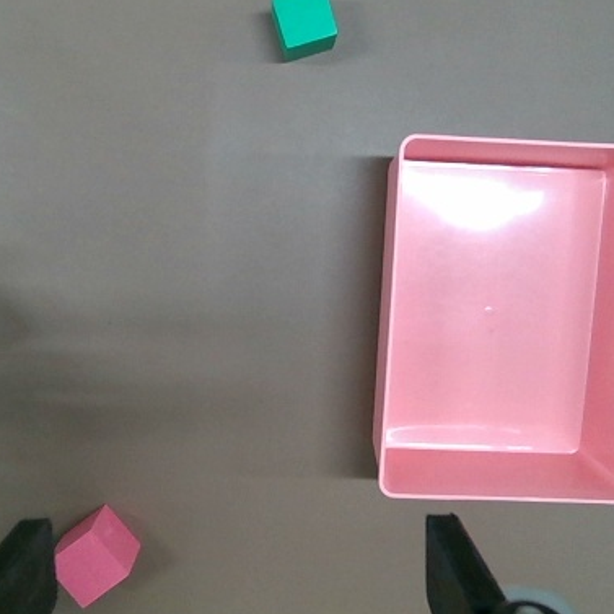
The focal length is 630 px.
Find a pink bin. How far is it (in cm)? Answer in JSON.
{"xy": [526, 253], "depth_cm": 64.2}
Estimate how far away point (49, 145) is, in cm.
62.7
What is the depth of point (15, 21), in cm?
61.2
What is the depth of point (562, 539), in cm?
68.1
